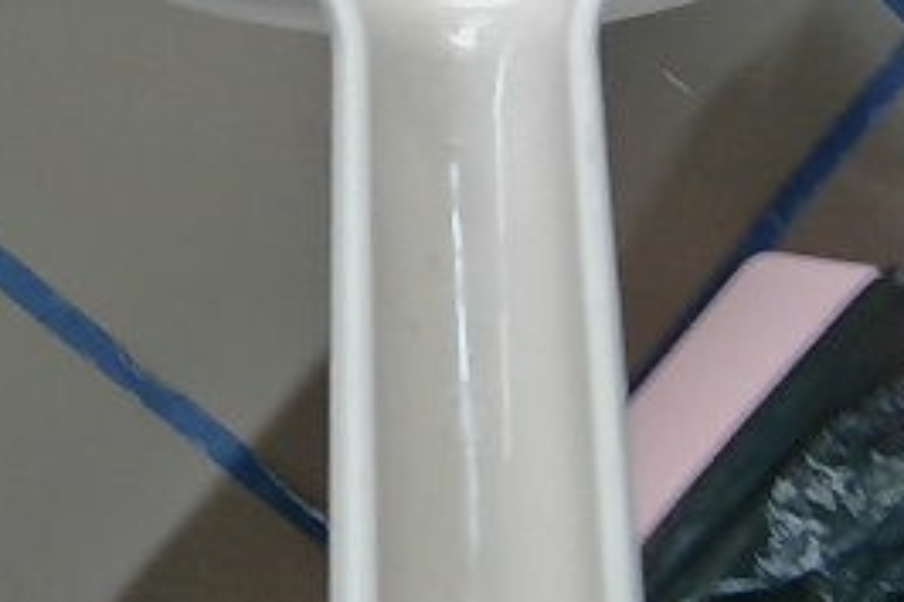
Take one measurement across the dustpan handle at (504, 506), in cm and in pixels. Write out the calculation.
True size ≈ 2.7 cm
Edges: (334, 506), (627, 506)
Size in pixels = 627 - 334 = 293 px
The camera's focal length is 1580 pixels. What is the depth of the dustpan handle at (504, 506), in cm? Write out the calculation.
Distance from the camera = focal length * true size / size in pixels = 1580 * 2.7 / 293 = 14.6 cm
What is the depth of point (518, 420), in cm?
15.6
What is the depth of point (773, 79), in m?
0.47
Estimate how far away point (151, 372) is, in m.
0.46
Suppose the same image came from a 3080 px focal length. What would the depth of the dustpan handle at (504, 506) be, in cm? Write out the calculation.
Distance from the camera = focal length * true size / size in pixels = 3080 * 2.7 / 293 = 28.4 cm
